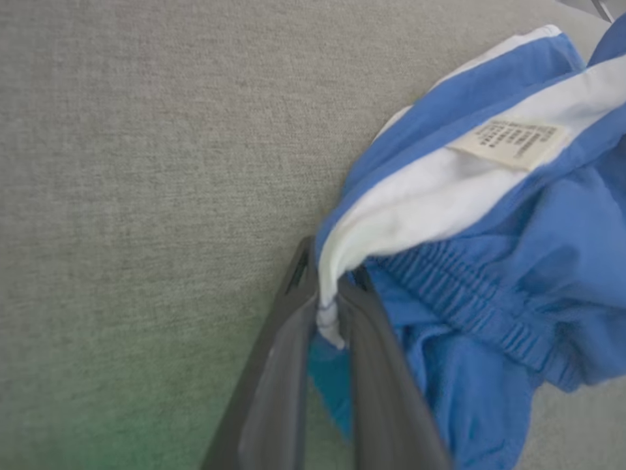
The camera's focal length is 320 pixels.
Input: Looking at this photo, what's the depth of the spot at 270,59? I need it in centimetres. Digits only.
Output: 13.1
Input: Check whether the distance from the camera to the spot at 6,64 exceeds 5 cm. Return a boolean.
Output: true
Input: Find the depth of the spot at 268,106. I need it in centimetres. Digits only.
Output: 12.4
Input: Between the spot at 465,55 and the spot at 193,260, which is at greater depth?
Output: spot at 465,55
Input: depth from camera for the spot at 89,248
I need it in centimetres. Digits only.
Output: 9.0
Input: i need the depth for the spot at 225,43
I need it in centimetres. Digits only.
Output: 12.6
